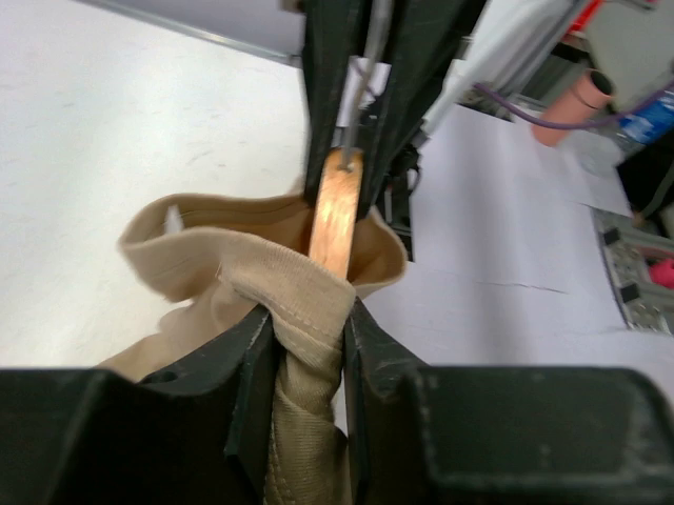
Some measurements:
The surface at x=285, y=332 and the surface at x=578, y=113: which one is nearer to the camera?
The surface at x=285, y=332.
Find the distance between the surface at x=285, y=332 and the surface at x=245, y=243.
Around 3 cm.
please estimate depth for the surface at x=245, y=243
Around 13 cm.
